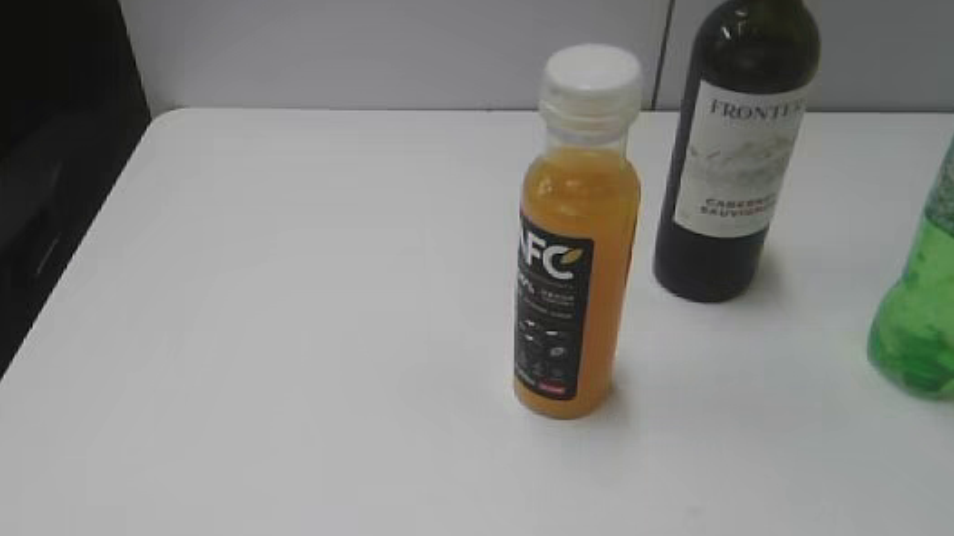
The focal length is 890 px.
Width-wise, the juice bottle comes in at 50 mm.
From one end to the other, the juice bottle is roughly 187 mm.
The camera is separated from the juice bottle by 382 mm.
